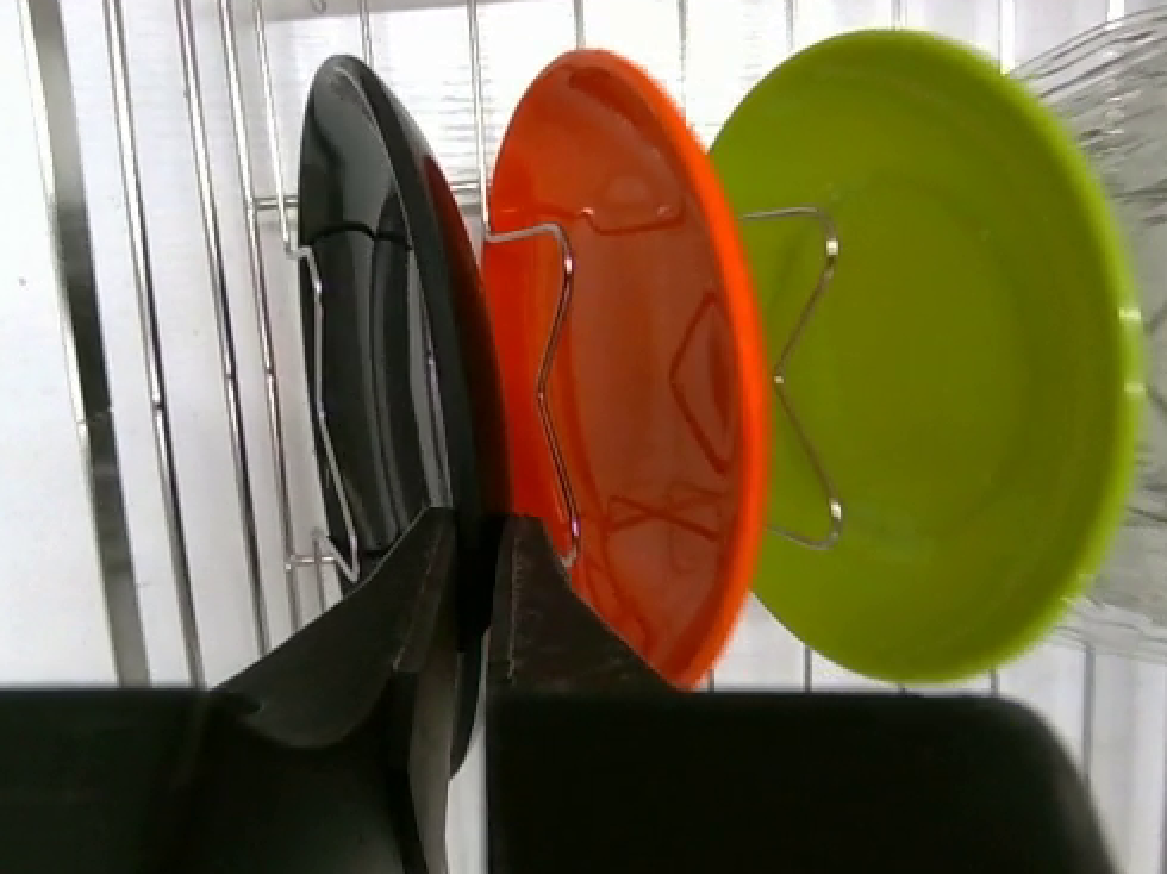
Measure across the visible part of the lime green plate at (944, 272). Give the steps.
Physical span ≈ 13.1 cm
Edges: (907, 33), (968, 675)
Apparent span = √((968 - 907)² + (675 - 33)²) = 645 px
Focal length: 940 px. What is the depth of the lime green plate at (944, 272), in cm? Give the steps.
Depth = focal length · physical span / apparent span = 940 · 13.1 / 645 = 19.1 cm
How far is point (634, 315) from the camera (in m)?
0.200
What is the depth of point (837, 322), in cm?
21.9
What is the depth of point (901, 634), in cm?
21.1
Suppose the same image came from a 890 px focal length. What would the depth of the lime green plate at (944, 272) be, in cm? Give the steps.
Depth = focal length · physical span / apparent span = 890 · 13.1 / 645 = 18.1 cm
